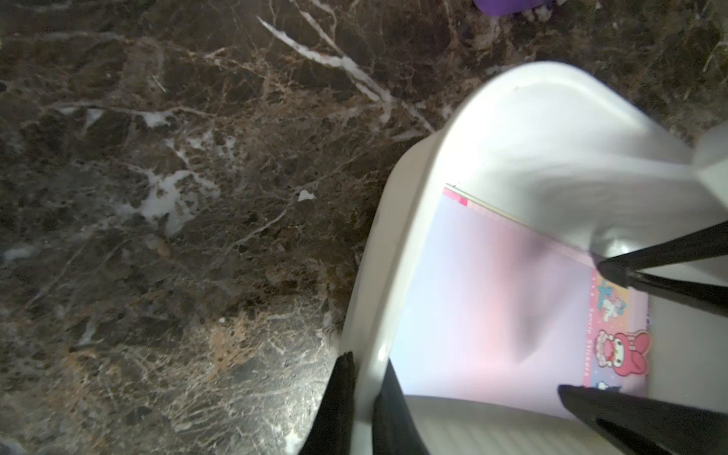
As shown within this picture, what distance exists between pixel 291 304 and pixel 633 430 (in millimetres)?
150

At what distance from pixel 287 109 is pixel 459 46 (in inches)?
4.58

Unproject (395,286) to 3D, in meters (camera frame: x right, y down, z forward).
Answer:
(0.010, 0.017, 0.069)

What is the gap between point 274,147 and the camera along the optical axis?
0.132 m

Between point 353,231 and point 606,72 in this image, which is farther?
point 606,72

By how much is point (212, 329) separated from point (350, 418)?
8.8 centimetres

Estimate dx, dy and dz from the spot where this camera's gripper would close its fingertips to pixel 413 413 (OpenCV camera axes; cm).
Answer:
(3.0, 4.5, 3.9)

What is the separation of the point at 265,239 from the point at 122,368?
82 millimetres

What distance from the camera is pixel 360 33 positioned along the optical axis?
14.4cm

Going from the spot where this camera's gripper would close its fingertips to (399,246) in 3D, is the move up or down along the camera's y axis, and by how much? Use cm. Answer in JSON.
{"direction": "up", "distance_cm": 4.4}

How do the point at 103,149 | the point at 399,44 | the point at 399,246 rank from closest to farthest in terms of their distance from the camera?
the point at 399,246 → the point at 103,149 → the point at 399,44

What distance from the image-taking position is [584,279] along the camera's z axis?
166 millimetres

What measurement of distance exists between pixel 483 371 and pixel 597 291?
98 mm

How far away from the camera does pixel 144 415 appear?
0.118 meters

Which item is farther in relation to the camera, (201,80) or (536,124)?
(201,80)

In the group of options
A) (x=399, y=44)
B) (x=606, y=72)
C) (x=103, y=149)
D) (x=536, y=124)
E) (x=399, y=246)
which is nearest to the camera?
(x=399, y=246)

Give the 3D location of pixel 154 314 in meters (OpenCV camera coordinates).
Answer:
(-0.094, 0.041, 0.118)

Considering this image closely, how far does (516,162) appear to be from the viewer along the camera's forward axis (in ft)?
0.438

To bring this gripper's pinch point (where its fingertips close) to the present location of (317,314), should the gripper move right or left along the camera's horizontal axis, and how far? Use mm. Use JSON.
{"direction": "left", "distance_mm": 22}

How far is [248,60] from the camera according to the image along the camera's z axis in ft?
0.422

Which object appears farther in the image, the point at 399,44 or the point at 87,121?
the point at 399,44

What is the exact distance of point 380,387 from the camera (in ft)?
0.236

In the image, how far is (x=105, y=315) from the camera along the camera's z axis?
0.114 m

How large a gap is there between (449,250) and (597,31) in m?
0.207

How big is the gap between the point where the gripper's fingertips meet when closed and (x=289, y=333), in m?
0.053

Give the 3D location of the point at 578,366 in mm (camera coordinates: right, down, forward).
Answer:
(145, 90, 167)

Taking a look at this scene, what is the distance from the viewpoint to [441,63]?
6.22 inches
